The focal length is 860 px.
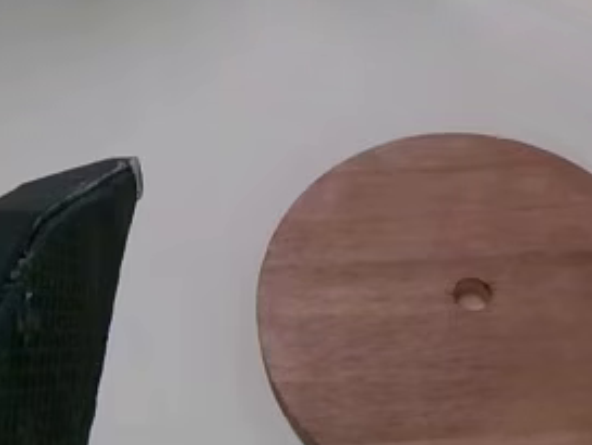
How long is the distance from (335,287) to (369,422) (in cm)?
4.6

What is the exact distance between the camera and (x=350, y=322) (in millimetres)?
280

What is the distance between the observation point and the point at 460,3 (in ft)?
1.275

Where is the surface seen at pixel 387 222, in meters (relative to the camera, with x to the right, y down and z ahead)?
(0.032, 0.000, 0.302)

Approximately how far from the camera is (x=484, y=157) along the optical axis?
1.046ft

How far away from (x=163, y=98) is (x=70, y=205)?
279 mm

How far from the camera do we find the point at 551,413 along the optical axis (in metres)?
0.261

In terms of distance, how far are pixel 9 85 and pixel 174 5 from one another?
8.2cm

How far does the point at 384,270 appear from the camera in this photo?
0.290 metres

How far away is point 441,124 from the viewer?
0.339 metres

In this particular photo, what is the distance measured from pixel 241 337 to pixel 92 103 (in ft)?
0.421

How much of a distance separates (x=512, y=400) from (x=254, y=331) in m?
0.085

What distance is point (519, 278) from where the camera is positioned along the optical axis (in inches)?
11.30

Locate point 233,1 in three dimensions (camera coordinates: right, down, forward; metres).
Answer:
(-0.029, -0.103, 0.393)

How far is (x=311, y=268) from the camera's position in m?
0.292

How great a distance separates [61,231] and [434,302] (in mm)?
215

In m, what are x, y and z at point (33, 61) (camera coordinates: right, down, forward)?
(-0.114, -0.070, 0.372)

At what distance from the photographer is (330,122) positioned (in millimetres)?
343
